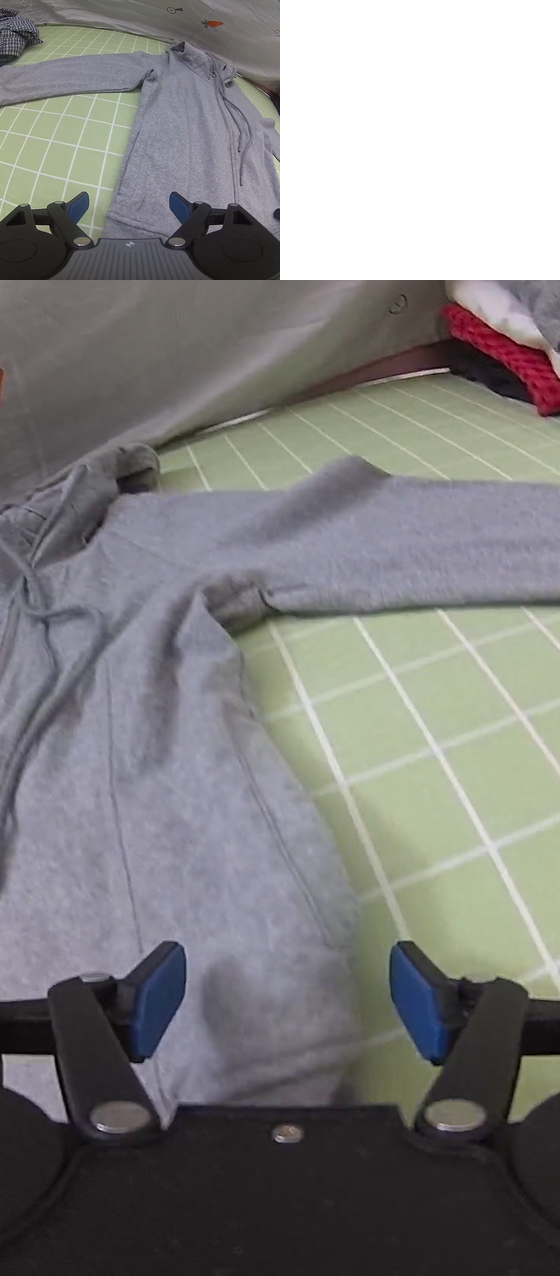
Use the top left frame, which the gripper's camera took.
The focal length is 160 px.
Judging from the image, how far is the mat at (32, 151) from the spot at (192, 30)? Tell me briefly. -> The distance of the mat at (32, 151) from the spot at (192, 30) is about 0.583 metres.
Judging from the image, how far is the hoodie at (183, 129) from the spot at (246, 225)? Tell me briefly. -> The distance of the hoodie at (183, 129) from the spot at (246, 225) is about 0.196 metres.
Judging from the image, how far is the spot at (59, 108) from the spot at (197, 199)? Tell me briefly. -> The distance of the spot at (59, 108) from the spot at (197, 199) is about 0.235 metres.
Judging from the image, how far is the spot at (103, 83) from the spot at (9, 120)? Tell me briefly. -> The distance of the spot at (103, 83) from the spot at (9, 120) is about 0.174 metres.
Depth to the hoodie at (183, 129), please. Tell me briefly. -> The z-distance from the camera to the hoodie at (183, 129) is 0.247 metres.
